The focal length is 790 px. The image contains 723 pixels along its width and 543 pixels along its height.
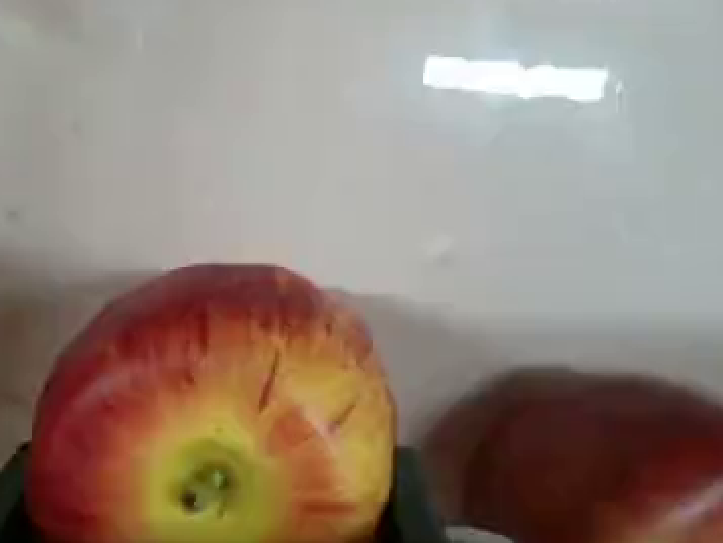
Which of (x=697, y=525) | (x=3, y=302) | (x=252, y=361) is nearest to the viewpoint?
(x=252, y=361)

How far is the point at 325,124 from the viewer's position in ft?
0.658

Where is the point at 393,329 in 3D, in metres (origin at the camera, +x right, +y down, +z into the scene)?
(0.008, 0.015, 0.210)

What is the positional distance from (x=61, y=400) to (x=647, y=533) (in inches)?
4.28

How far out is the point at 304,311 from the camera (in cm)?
12.9

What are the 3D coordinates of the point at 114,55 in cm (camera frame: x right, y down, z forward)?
(-6.2, -5.5, 19.0)

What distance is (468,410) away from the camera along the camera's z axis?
0.216 meters

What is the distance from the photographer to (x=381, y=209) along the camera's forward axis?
0.205 metres

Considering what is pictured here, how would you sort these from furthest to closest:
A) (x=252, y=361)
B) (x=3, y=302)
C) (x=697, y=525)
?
(x=3, y=302) > (x=697, y=525) > (x=252, y=361)

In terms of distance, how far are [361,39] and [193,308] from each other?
0.103 m

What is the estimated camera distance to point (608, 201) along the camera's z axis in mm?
214

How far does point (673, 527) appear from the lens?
6.10 inches

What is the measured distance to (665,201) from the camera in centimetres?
21.6

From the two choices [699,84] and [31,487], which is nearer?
[31,487]

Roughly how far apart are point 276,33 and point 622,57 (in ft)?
0.295

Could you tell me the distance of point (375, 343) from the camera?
0.688 feet

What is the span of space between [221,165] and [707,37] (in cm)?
13.0

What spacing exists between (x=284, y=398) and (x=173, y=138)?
99 millimetres

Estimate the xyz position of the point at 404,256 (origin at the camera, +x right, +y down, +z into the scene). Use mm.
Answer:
(10, -4, 208)

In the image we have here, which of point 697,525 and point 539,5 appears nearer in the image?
point 697,525

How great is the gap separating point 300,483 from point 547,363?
0.113 metres

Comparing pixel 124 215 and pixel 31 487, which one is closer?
pixel 31 487

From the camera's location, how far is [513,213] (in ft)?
0.691
